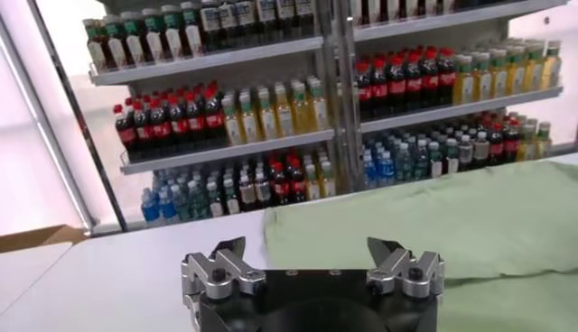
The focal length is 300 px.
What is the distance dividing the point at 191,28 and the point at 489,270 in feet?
3.716

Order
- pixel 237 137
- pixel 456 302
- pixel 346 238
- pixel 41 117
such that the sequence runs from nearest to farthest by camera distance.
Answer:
pixel 456 302
pixel 346 238
pixel 237 137
pixel 41 117

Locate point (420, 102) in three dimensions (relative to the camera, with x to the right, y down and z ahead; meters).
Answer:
(0.545, -0.273, 1.240)

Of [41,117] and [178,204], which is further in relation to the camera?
[41,117]

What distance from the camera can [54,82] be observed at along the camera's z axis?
65.14 inches

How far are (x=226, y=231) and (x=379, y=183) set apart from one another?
96.5 cm

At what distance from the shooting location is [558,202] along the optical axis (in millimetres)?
435

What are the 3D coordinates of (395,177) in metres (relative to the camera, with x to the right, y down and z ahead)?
(0.470, 0.044, 1.329)

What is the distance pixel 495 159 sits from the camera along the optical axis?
1.326 metres

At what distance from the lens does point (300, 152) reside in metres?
1.427

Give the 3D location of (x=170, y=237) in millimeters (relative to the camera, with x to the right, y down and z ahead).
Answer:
(-205, 120, 504)

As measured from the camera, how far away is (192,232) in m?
0.509

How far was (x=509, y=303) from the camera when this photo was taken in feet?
0.978

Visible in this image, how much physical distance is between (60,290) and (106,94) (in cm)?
147.7

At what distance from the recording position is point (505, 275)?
0.330 meters

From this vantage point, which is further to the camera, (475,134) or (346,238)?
(475,134)

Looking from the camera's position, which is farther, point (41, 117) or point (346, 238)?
point (41, 117)

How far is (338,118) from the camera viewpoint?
115.7 centimetres

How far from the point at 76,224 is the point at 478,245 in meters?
2.296

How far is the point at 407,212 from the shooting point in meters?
0.468

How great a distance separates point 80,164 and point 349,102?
5.584 feet

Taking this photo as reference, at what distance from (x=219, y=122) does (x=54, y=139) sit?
124.2 cm

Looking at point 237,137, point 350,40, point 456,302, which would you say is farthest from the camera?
point 237,137
